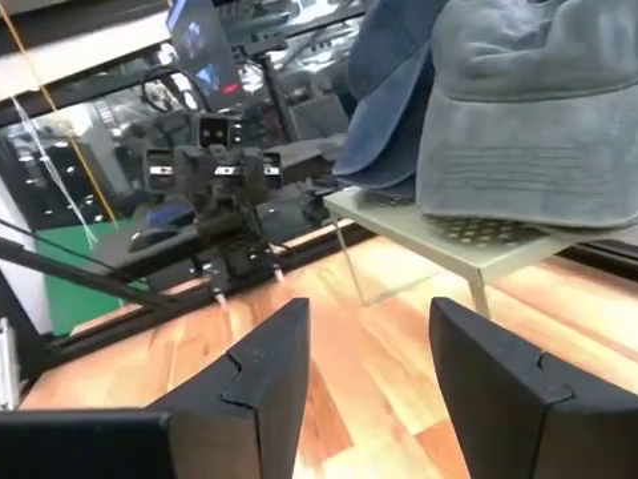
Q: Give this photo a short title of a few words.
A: Hats on a metal rack
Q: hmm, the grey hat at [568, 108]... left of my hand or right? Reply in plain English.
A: The grey hat at [568, 108] lies to the gripper's right.
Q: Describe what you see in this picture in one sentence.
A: Past two dark gripper fingers, a grey hat and a blue hat sit on a small perforated metal rack on a wood-patterned surface, with black equipment behind.
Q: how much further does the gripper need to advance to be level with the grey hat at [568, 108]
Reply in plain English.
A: The fingertips would come level with the grey hat at [568, 108] after a forward move of 15.7 cm.
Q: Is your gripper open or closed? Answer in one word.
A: Open
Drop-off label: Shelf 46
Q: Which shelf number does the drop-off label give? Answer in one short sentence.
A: The label gives shelf 46.
